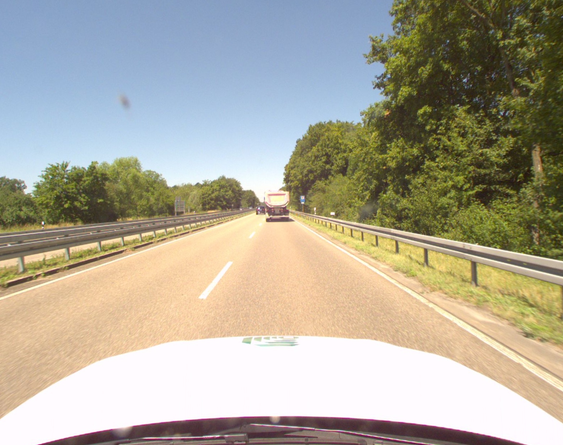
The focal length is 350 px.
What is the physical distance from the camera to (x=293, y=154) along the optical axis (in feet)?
203

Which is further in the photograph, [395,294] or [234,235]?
[234,235]

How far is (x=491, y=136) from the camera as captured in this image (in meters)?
13.4

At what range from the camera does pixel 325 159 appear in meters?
48.2

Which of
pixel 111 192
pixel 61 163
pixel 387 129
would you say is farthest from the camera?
pixel 111 192

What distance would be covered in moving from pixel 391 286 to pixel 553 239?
4895 millimetres

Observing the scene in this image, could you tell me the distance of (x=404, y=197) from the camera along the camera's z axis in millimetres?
16181

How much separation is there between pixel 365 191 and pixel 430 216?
9165 millimetres

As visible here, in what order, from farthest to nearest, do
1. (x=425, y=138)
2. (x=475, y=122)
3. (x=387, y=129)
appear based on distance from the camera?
(x=387, y=129) → (x=425, y=138) → (x=475, y=122)

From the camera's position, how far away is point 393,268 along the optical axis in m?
8.39

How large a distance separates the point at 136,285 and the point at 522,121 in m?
9.04

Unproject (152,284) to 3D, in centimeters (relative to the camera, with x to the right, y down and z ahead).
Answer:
(-264, 123, 707)

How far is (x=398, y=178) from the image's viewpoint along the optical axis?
1687 centimetres

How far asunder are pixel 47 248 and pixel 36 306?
14.5 feet

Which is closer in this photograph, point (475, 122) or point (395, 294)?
point (395, 294)

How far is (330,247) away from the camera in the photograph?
1299 centimetres

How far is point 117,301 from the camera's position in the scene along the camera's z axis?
5.81m

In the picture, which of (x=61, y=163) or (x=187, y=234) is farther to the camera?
(x=61, y=163)

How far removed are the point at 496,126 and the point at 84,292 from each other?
14.9 metres

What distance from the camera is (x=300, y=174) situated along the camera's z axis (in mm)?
53396

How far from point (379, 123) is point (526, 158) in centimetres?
710

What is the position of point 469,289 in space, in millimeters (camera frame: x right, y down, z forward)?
(2997, 1051, 5805)

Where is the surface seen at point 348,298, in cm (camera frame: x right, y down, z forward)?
(109, 121, 585)
